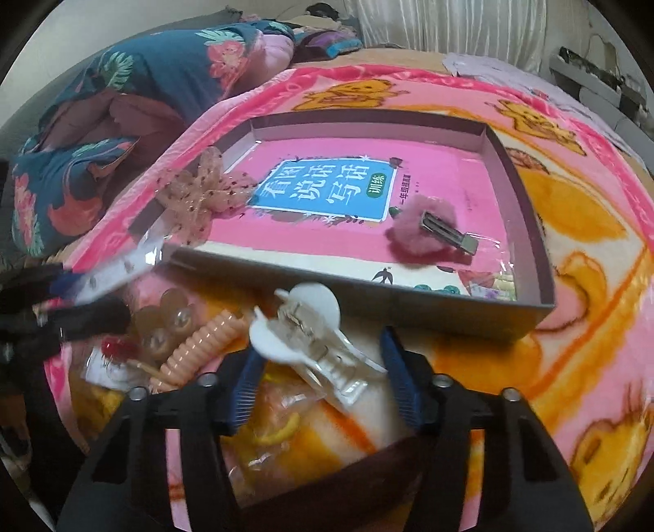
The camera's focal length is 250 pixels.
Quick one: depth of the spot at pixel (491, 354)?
Around 4.2 inches
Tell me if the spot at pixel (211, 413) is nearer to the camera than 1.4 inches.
No
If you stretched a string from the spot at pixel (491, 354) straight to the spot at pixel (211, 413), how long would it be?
Around 5.2 inches
